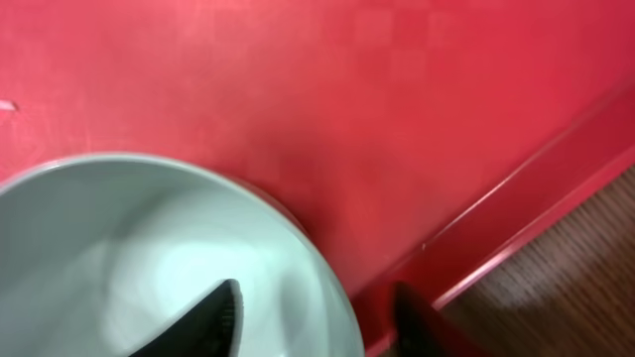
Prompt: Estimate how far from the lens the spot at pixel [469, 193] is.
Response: 12.1 cm.

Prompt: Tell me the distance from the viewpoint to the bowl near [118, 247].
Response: 11.4 cm.

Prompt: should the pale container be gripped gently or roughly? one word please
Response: gently

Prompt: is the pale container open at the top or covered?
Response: it's open at the top, with no lid on it.

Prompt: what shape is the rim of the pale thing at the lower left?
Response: its rim is rounded, curving like part of a circle.

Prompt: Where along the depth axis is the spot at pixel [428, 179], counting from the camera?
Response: 12.1 cm.

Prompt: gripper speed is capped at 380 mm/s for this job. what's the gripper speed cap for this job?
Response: the gripper speed is capped at 380 mm/s.

